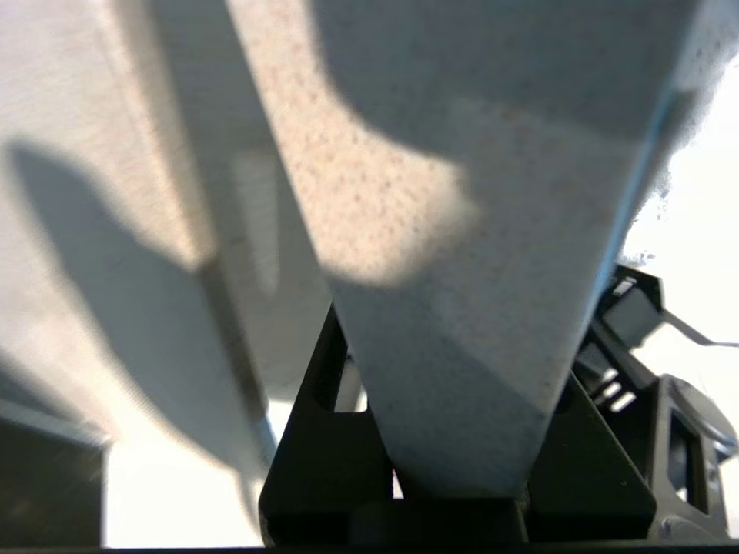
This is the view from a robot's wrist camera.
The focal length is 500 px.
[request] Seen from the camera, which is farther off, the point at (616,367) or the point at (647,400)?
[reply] the point at (616,367)
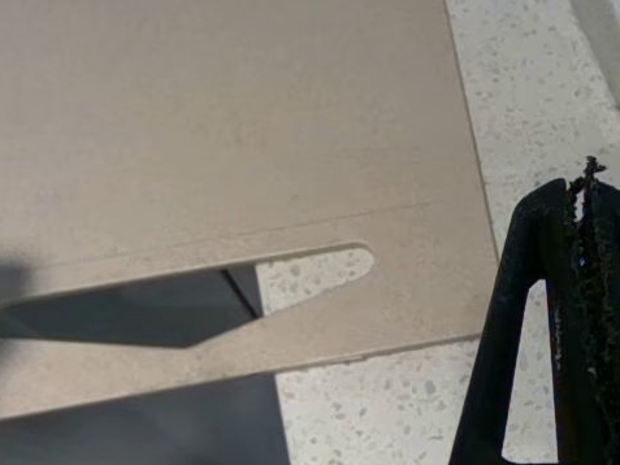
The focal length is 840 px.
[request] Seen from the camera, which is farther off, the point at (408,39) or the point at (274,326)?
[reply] the point at (408,39)
